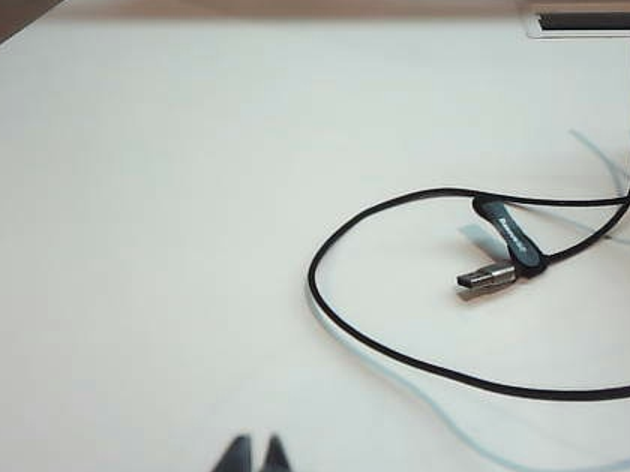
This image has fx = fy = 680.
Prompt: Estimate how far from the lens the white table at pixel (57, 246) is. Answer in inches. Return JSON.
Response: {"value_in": 15.0}

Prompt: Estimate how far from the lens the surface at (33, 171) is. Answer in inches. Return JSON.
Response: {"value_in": 17.7}

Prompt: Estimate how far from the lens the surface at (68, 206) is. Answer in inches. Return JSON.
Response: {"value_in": 16.3}

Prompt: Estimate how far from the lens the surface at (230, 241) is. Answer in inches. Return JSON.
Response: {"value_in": 14.7}

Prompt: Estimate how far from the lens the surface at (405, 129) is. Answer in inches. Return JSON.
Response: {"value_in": 18.5}

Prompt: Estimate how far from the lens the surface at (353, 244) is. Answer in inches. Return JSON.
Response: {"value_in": 14.4}

